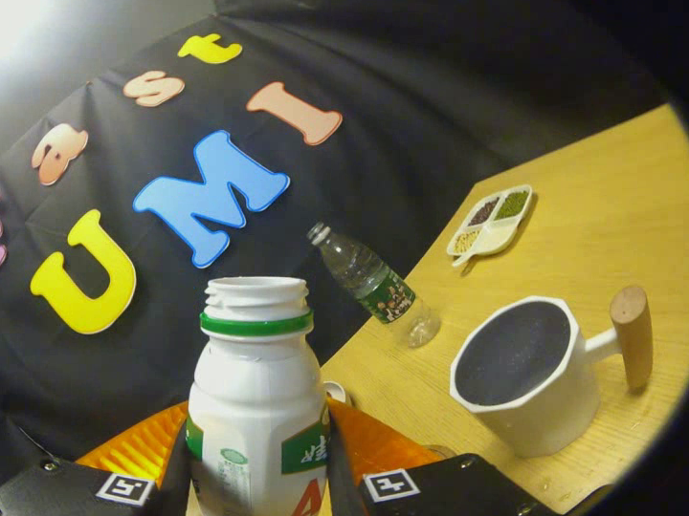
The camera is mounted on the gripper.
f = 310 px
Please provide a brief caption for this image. Gripper holding a bottle near a tabletop
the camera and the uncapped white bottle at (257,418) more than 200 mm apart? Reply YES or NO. NO.
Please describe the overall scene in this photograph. A gripper with orange fingers holds an open white bottle with a green ring around its neck. Behind it, a light wooden table supports a clear plastic bottle with a green label, a white vessel with a wooden handle, and a white divided dish of small grains or beans. Colorful cut-out letters are attached to a black cloth backdrop.
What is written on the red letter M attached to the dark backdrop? The letter M on the backdrop is blue rather than red, and no writing is visible on it.
